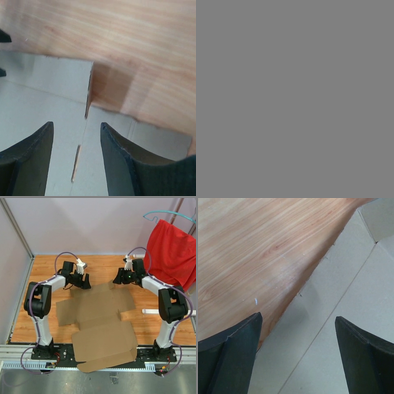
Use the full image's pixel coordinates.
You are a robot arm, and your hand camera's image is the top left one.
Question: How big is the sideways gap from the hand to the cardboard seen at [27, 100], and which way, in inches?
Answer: Left by 3.4 inches

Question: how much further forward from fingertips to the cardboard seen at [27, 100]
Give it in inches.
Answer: 4.8 inches

